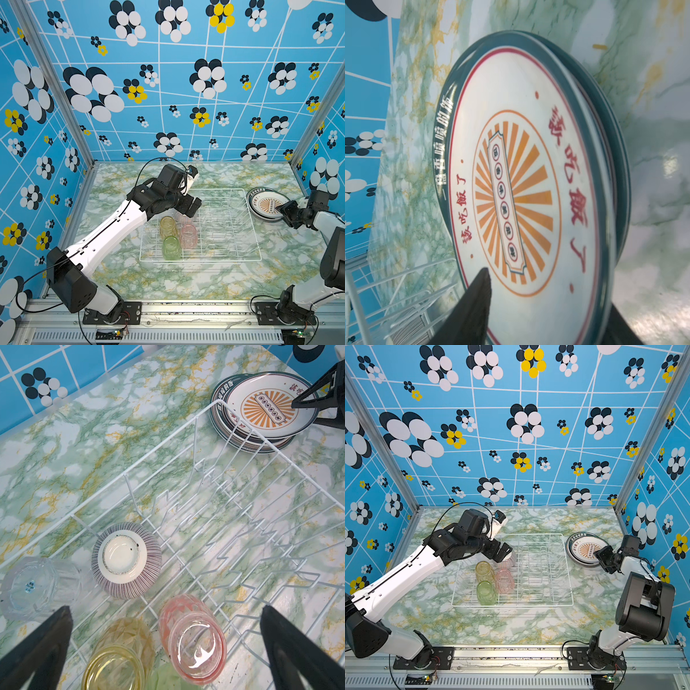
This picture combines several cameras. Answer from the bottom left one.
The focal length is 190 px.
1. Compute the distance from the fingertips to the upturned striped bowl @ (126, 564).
About 17.5cm.
